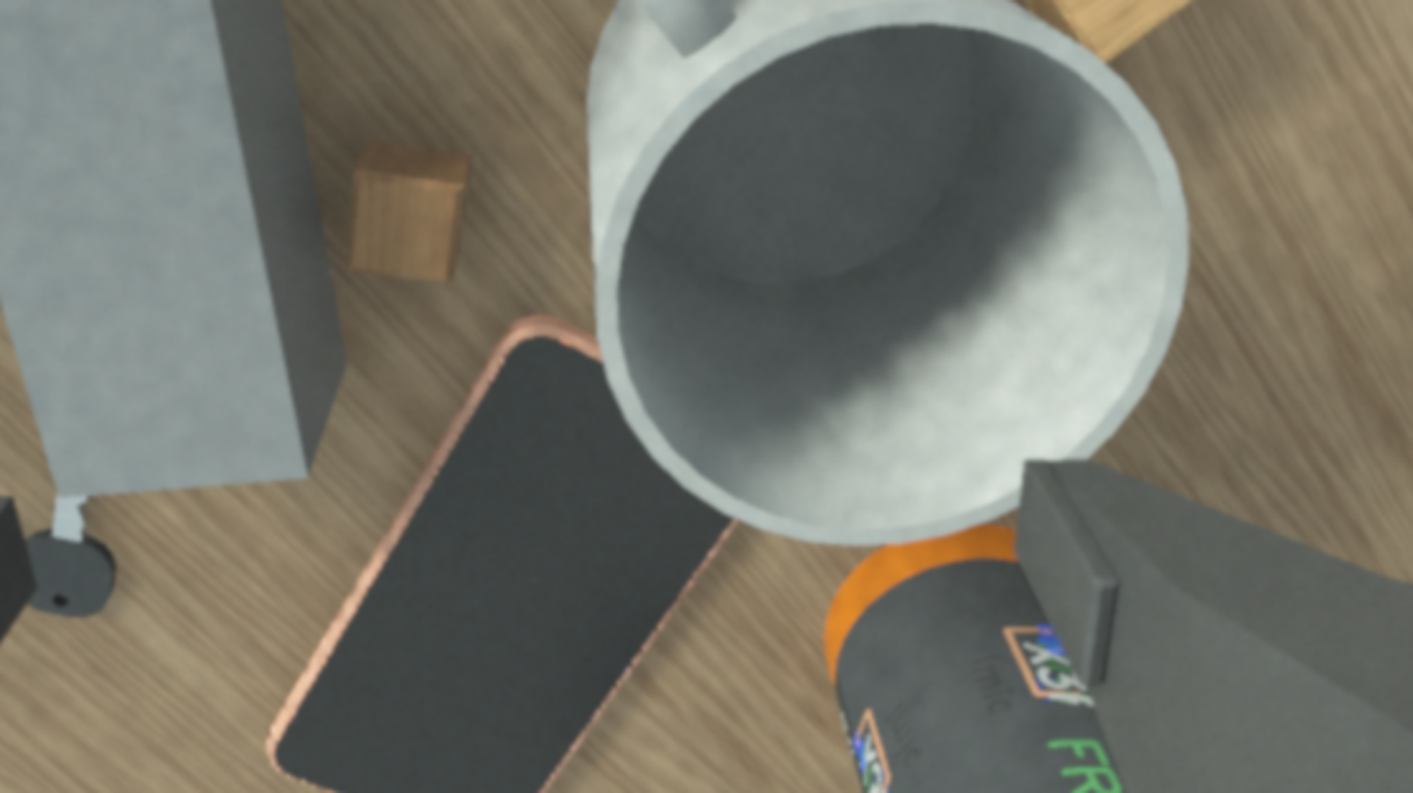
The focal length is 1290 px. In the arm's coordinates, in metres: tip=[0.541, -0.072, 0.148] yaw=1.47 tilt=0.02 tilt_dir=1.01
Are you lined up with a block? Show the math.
Block: pixel (141, 181)
Where the gripper would land: (549, 75)
Gap right in the picture ≈ -0.071 m
Gap up in the picture ≈ -0.003 m
Picture right, in the arm's axes = (cos(yaw), sin(yaw)) = (cos(1.47), sin(1.47)) = (0.101, 0.995)
Picture up, in the arm's axes = (-sin(yaw), cos(yaw)) = (-0.995, 0.101)
Move = gap right × picture right + gap up × picture up = -0.071 × (0.101, 0.995) + (-0.003) × (-0.995, 0.101) = (-0.004, -0.071) m
Goal = tip + move = (0.541, -0.072) + (-0.004, -0.071) = (0.537, -0.143) m
Length of the move = √((-0.004)² + (-0.071)²) = 0.071 m
Lined up (within 0.02 m)? 0.071 ≥ 0.02, so no
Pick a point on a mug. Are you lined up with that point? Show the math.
Mug: pixel (855, 214)
Where the gripper would land: (549, 75)
Gap right in the picture ≈ 0.066 m
Gap up in the picture ≈ -0.033 m
Picture right, in the arm's axes = (cos(yaw), sin(yaw)) = (cos(1.47), sin(1.47)) = (0.101, 0.995)
Picture up, in the arm's axes = (-sin(yaw), cos(yaw)) = (-0.995, 0.101)
Move = gap right × picture right + gap up × picture up = 0.066 × (0.101, 0.995) + (-0.033) × (-0.995, 0.101) = (0.040, 0.062) m
Goal = tip + move = (0.541, -0.072) + (0.040, 0.062) = (0.581, -0.010) m
Length of the move = √(0.040² + 0.062²) = 0.074 m
Lined up (within 0.02 m)? 0.074 ≥ 0.02, so no
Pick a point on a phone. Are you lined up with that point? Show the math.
Phone: pixel (499, 601)
Where the gripper would land: (549, 75)
Gap right in the picture ≈ -0.019 m
Gap up in the picture ≈ -0.128 m
Picture right, in the arm's axes = (cos(yaw), sin(yaw)) = (cos(1.47), sin(1.47)) = (0.101, 0.995)
Picture up, in the arm's axes = (-sin(yaw), cos(yaw)) = (-0.995, 0.101)
Move = gap right × picture right + gap up × picture up = -0.019 × (0.101, 0.995) + (-0.128) × (-0.995, 0.101) = (0.125, -0.032) m
Goal = tip + move = (0.541, -0.072) + (0.125, -0.032) = (0.666, -0.104) m
Length of the move = √(0.125² + (-0.032)²) = 0.129 m
Lined up (within 0.02 m)? 0.129 ≥ 0.02, so no
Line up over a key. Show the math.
Key: pixel (69, 565)
Where the gripper would land: (549, 75)
Gap right in the picture ≈ -0.123 m
Gap up in the picture ≈ -0.114 m
Picture right, in the arm's axes = (cos(yaw), sin(yaw)) = (cos(1.47), sin(1.47)) = (0.101, 0.995)
Picture up, in the arm's axes = (-sin(yaw), cos(yaw)) = (-0.995, 0.101)
Move = gap right × picture right + gap up × picture up = -0.123 × (0.101, 0.995) + (-0.114) × (-0.995, 0.101) = (0.101, -0.134) m
Goal = tip + move = (0.541, -0.072) + (0.101, -0.134) = (0.642, -0.206) m
Length of the move = √(0.101² + (-0.134)²) = 0.168 m
Lined up before the move (within 0.02 m)? 0.168 ≥ 0.02, so no
